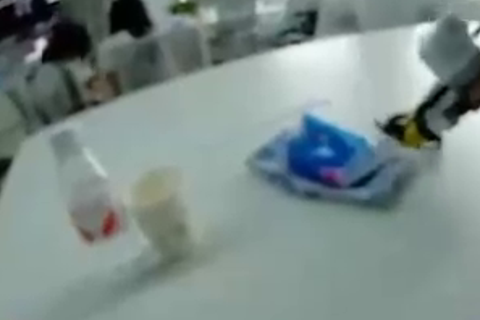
How long is the paper cup at its longest point? (in inches) Digits only.
3.8
The paper cup — depth? (in inches) Digits only.
12.3
